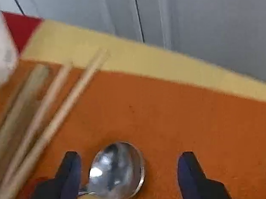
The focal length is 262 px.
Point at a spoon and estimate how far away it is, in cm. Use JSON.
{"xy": [118, 172], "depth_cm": 14.9}
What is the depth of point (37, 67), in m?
0.239
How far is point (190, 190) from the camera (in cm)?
9.4
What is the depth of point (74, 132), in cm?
19.7
